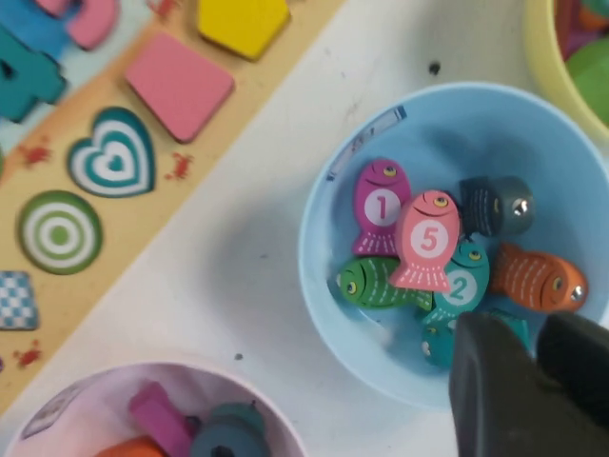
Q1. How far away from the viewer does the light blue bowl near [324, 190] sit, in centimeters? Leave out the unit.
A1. 21.5

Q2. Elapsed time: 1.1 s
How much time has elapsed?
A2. 1.1 seconds

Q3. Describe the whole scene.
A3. A light blue bowl holding colourful toy fish, some with numbers on them, sits on a white surface. Parts of a pink bowl and a yellowish bowl with more colourful pieces show at the edges. A wooden board with colourful shapes and red crab pictures lies on the left, and a dark gripper part is at the lower right.

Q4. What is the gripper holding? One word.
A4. Nothing

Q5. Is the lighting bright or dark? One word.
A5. Bright

